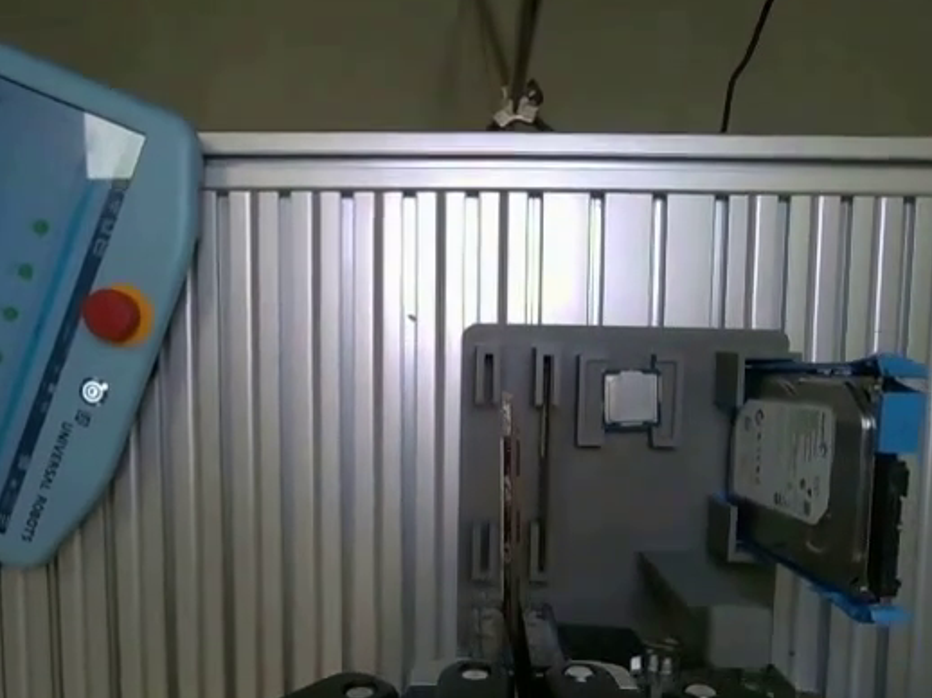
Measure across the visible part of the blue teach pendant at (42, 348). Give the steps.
Physical size ≈ 29.7 cm
Edges: (42, 62), (42, 560)
Apparent size = 560 - 62 = 498 px
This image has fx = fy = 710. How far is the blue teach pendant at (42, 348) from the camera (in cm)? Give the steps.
Depth = focal length × physical size / apparent size = 710 × 29.7 / 498 = 42.3 cm
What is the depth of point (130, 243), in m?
0.420
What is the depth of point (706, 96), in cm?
113.9
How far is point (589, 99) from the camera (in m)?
1.141
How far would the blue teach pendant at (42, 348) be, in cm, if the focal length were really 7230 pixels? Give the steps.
Depth = focal length × physical size / apparent size = 7230 × 29.7 / 498 = 431.2 cm
